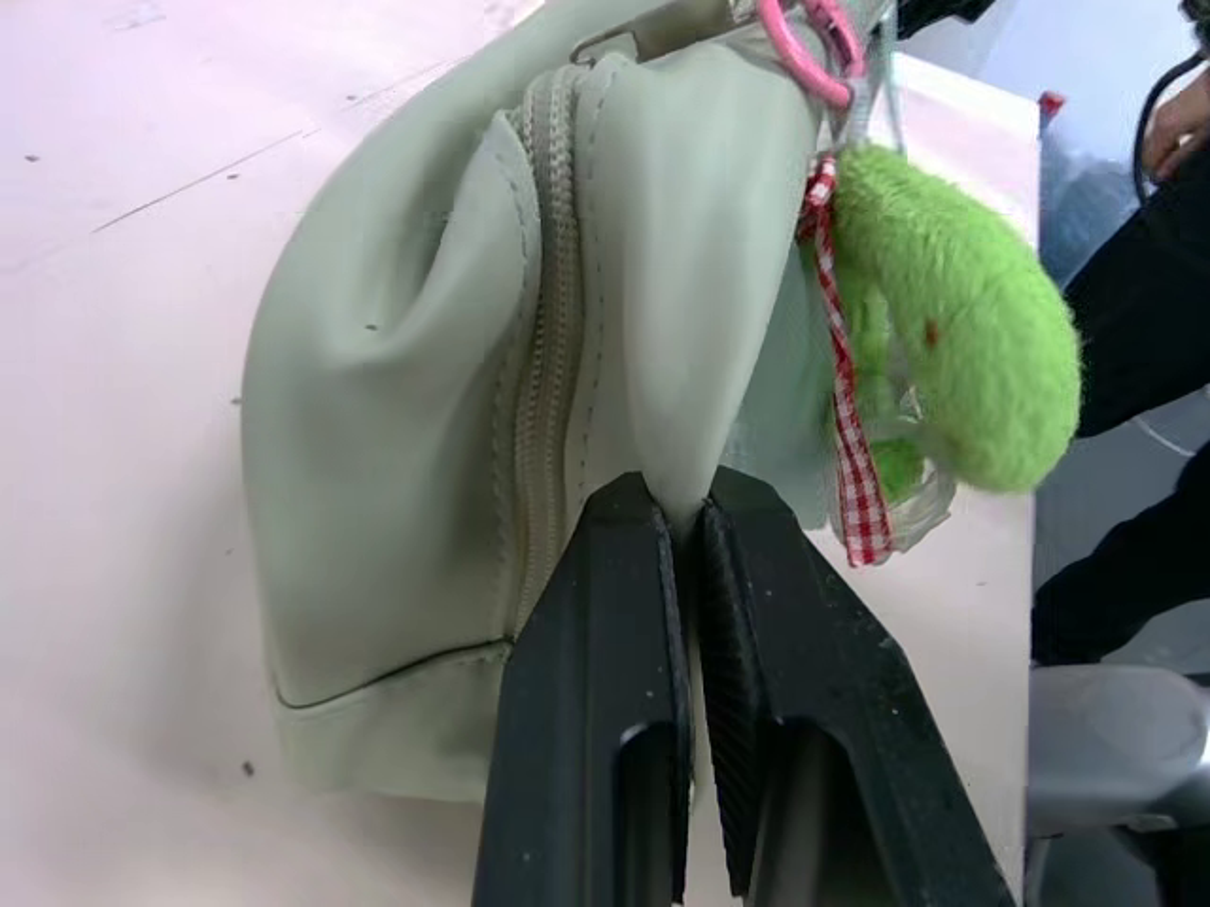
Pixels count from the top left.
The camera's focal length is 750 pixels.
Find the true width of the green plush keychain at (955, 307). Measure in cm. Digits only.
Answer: 2.9
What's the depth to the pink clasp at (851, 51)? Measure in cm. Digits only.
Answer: 10.8
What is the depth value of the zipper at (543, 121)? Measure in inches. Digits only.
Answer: 3.7
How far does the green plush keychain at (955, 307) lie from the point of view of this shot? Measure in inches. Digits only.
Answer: 3.6
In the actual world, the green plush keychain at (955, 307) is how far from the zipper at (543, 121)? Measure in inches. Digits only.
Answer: 2.2
